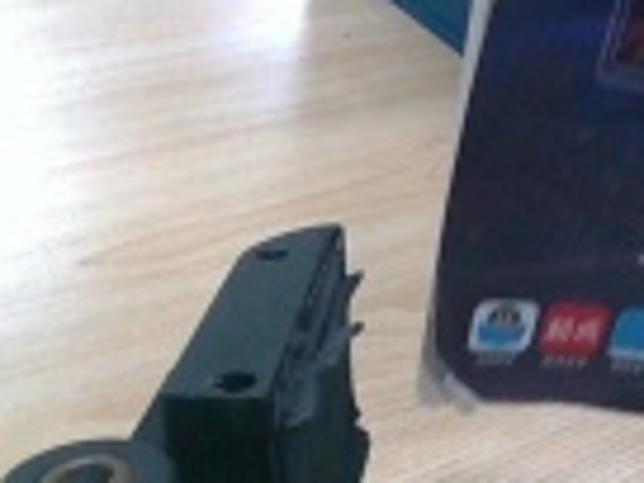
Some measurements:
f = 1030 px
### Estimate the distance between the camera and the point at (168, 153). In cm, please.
35.5

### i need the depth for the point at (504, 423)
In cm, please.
27.1

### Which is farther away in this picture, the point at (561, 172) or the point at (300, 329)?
point at (561, 172)

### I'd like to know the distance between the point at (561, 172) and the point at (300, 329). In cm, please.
11.4

